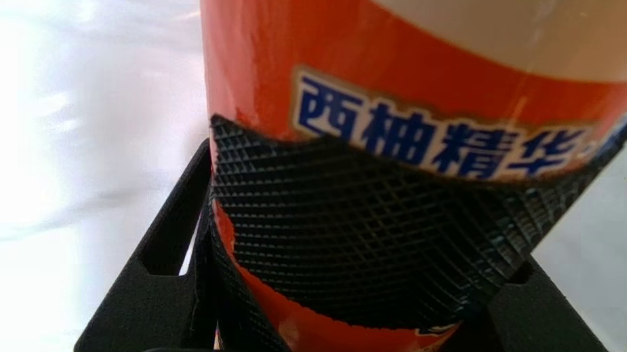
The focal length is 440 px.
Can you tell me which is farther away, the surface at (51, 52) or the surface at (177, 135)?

the surface at (177, 135)

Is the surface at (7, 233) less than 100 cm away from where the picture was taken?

yes

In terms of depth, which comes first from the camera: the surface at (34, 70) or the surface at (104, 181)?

the surface at (34, 70)

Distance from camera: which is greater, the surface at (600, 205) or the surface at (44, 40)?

the surface at (600, 205)

